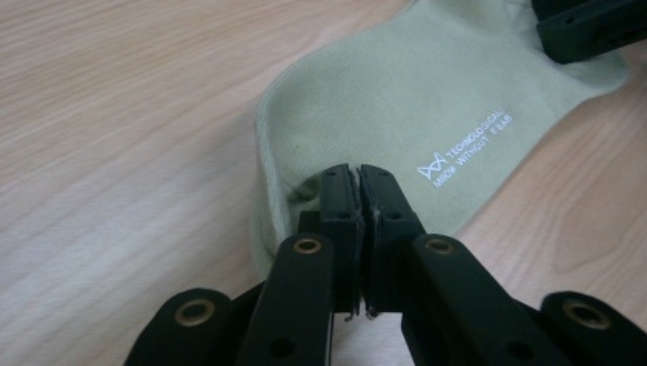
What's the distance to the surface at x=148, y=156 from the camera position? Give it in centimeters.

10.9 centimeters

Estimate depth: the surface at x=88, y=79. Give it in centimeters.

11.4 centimeters

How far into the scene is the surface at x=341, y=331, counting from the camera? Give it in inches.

4.0 inches

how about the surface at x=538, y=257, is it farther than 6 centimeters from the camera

Yes

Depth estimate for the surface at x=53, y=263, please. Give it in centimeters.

9.4 centimeters

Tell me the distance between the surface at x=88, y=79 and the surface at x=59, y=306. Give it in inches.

2.9 inches

